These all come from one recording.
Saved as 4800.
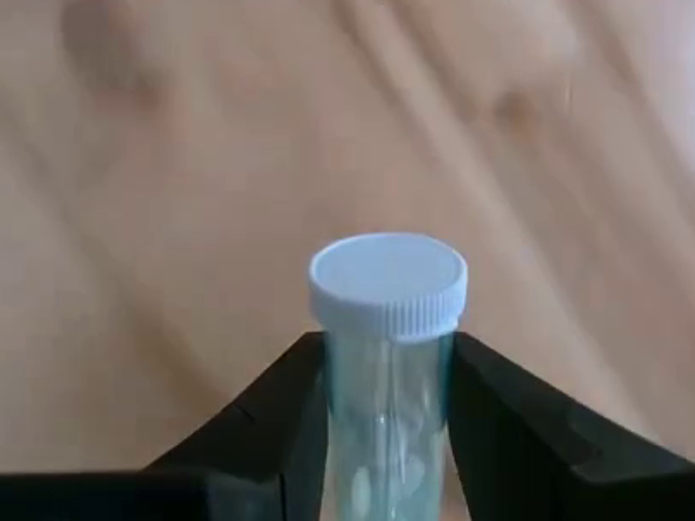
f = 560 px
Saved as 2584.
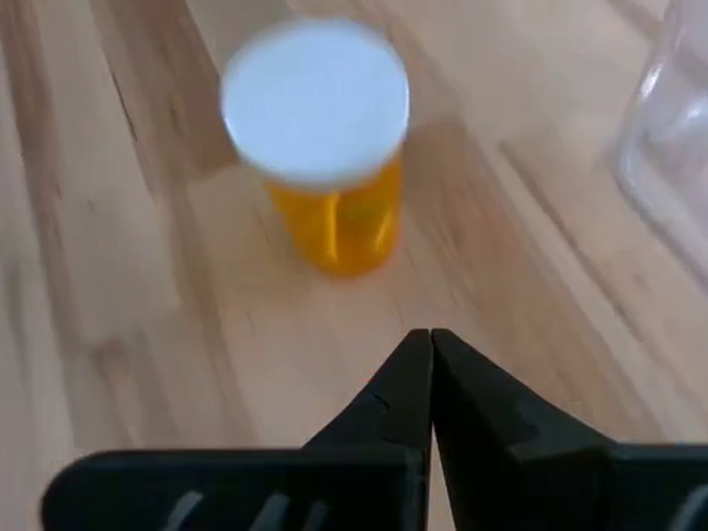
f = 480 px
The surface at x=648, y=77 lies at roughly 7.3 inches from the camera.
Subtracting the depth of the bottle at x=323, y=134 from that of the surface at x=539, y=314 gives 1.8 inches.
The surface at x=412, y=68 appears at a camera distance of 7.9 inches.
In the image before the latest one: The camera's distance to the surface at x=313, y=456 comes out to 3.1 inches.
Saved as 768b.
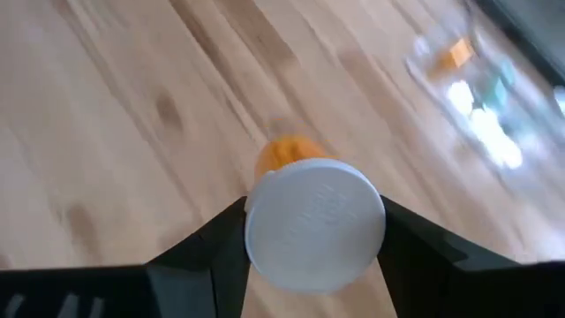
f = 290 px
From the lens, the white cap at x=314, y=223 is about 3.4 inches away.
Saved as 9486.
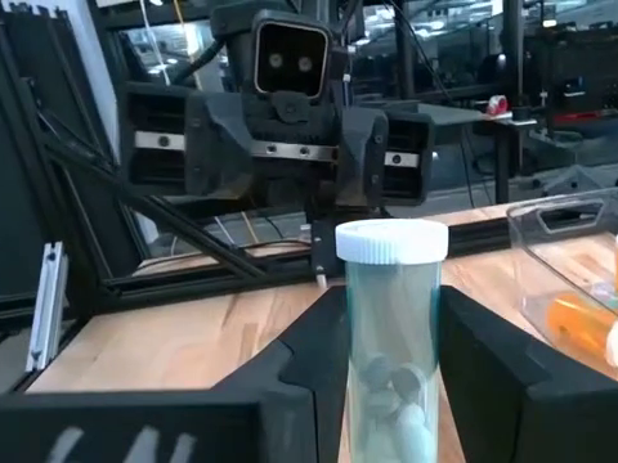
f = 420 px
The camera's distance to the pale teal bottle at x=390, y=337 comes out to 3.8 inches.
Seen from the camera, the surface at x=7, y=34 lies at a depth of 18.9 inches.
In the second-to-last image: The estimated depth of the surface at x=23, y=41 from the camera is 10.3 inches.
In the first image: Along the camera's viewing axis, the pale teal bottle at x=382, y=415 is 3.8 inches out.
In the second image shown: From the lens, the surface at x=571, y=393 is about 5.5 inches away.
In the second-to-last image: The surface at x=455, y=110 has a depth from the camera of 13.7 inches.
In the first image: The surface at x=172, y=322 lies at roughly 5.2 inches from the camera.
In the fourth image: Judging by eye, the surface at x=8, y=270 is 95.2 inches from the camera.
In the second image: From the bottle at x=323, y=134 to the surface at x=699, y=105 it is 6.4 inches.
